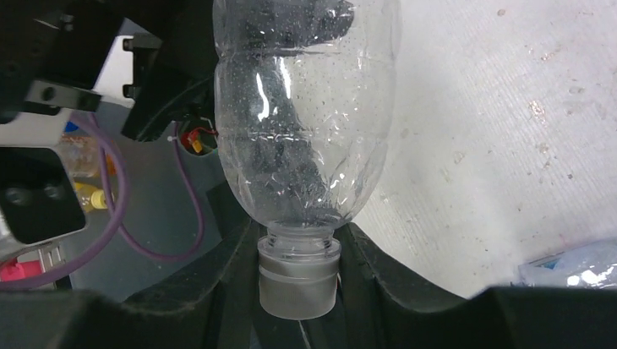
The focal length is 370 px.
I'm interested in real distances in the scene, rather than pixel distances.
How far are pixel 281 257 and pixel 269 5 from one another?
7.9 cm

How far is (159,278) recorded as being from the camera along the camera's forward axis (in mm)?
562

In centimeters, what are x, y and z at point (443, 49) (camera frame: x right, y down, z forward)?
(13.8, -12.8, 37.5)

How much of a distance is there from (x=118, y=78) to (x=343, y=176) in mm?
329

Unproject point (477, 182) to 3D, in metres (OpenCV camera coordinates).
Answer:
(0.165, 0.008, 0.359)

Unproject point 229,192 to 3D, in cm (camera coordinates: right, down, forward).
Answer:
(-10.6, 2.4, 49.3)

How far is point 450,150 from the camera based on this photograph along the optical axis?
37.0 cm

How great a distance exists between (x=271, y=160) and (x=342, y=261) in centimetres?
4.1

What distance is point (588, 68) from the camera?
12.57 inches

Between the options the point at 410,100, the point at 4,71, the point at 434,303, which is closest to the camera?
the point at 434,303

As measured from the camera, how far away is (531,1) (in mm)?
340

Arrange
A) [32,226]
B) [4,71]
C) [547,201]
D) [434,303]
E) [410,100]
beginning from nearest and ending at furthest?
1. [434,303]
2. [4,71]
3. [32,226]
4. [547,201]
5. [410,100]

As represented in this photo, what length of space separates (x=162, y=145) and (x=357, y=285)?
52.3 centimetres

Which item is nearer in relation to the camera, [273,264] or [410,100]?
[273,264]

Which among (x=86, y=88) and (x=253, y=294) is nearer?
(x=253, y=294)

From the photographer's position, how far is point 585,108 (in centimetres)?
32.0

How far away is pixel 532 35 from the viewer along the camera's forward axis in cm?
34.0

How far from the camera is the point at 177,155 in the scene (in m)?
0.540

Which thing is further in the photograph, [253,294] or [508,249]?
[508,249]

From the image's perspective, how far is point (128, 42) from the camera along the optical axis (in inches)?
14.36

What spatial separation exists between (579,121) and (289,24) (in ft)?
1.061

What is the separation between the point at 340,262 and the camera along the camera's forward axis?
0.419ft

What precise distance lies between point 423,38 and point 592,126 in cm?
17.5
